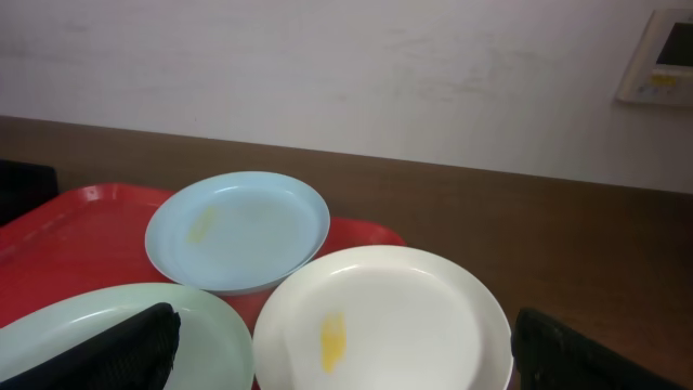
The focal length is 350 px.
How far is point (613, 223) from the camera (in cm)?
48.1
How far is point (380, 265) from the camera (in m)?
0.330
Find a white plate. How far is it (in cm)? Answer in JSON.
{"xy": [388, 299], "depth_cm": 30.2}
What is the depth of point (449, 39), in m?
0.524
